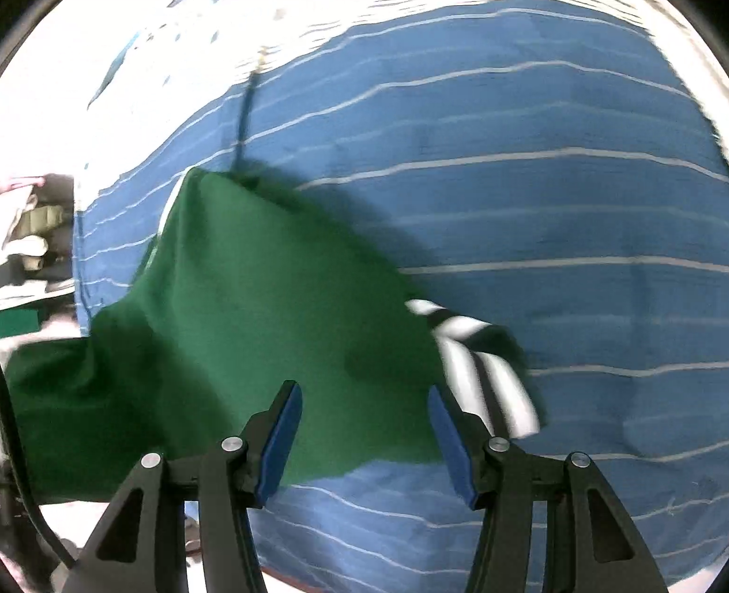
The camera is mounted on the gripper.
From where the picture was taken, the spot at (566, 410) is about 140 mm away.
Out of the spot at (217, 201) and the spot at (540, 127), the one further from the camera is the spot at (217, 201).
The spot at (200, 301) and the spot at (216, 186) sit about 90 mm from each other.
